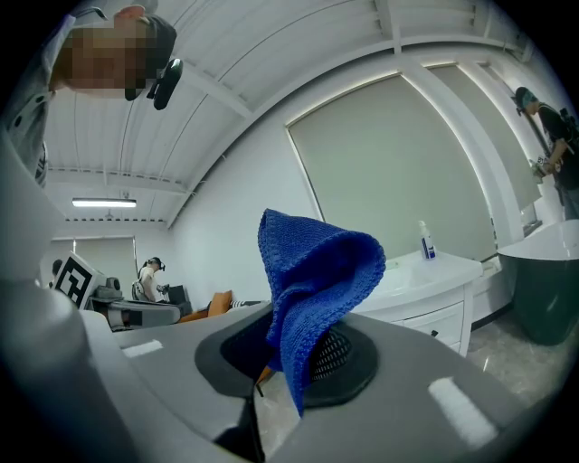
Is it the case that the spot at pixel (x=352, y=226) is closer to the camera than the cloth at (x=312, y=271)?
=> no
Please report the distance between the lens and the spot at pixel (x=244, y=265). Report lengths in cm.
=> The camera sees the spot at pixel (x=244, y=265) at a depth of 159.0 centimeters.
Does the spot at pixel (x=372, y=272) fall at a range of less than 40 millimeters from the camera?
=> no
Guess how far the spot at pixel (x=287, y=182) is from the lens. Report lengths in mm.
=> The range from the camera to the spot at pixel (x=287, y=182) is 1300 millimeters.
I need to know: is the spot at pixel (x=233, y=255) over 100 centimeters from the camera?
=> yes
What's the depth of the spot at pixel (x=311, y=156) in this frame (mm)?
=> Relative to the camera, the spot at pixel (x=311, y=156) sits at a depth of 1280 millimeters.
